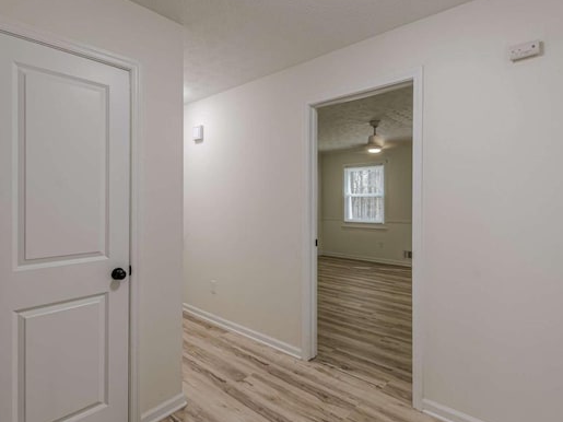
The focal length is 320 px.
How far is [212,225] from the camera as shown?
3.57 meters

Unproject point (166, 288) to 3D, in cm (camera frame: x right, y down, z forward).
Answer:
(-74, 49, 209)

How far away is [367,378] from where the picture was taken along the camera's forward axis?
8.14 feet

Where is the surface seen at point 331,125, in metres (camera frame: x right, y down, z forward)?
(0.78, -1.34, 5.05)

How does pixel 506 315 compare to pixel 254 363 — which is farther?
pixel 254 363

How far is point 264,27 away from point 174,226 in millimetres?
1474

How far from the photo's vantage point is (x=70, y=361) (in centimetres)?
167

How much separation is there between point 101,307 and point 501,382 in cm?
224

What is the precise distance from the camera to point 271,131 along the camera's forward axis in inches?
117

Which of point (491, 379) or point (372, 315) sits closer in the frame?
point (491, 379)

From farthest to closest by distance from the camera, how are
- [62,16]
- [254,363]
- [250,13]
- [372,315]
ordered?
[372,315], [254,363], [250,13], [62,16]

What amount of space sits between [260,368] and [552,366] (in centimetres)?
186

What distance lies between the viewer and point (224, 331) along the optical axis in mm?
3344

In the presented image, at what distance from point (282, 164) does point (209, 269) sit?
1.54 metres

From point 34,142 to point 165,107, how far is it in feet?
2.48

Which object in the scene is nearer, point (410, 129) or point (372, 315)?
point (372, 315)

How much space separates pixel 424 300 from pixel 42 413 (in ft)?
7.15

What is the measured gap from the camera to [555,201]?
165 centimetres

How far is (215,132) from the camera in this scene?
350 cm

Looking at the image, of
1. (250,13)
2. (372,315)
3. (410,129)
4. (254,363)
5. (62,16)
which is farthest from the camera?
(410,129)

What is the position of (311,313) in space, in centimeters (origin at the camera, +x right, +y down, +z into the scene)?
(25, 86, 278)

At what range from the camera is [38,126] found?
5.04 feet

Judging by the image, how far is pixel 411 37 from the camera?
2122mm
